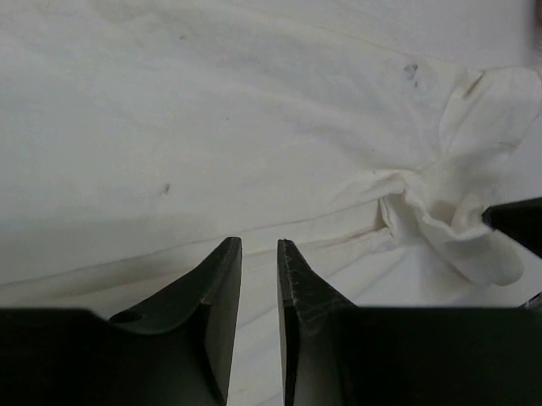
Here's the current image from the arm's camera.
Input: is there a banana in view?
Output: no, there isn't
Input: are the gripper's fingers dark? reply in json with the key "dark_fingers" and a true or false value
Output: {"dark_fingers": true}
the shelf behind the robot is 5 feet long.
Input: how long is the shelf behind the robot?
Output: 5 feet
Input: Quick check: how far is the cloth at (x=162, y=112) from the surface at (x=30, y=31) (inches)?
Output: approx. 2.4 inches
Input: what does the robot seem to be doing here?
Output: handling or folding fabric
